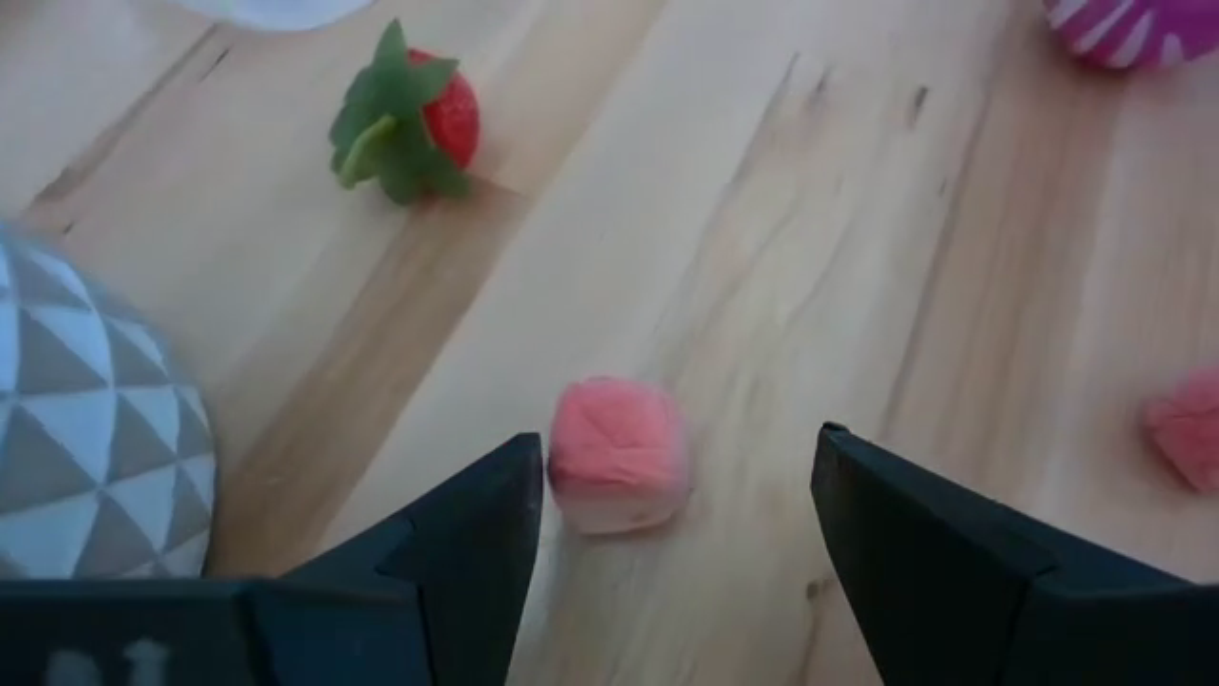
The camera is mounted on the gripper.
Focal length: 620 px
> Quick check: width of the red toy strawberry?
About 3.2cm.
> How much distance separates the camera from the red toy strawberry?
About 14.5cm.
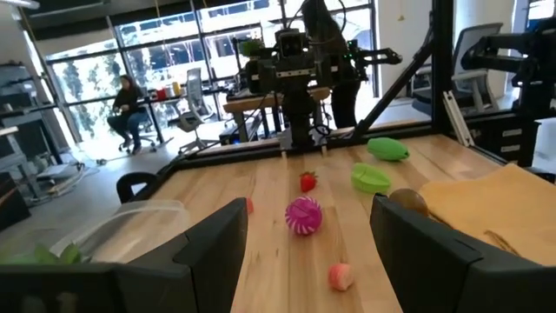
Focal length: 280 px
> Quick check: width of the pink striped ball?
About 5.2cm.
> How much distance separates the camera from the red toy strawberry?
About 54.7cm.
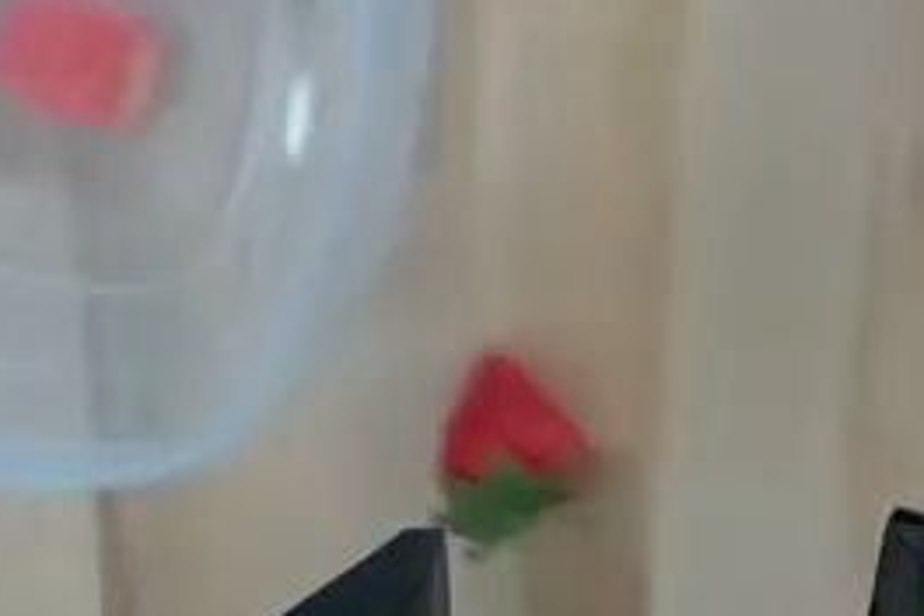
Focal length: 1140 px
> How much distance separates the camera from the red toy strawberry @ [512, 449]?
About 23.6cm.
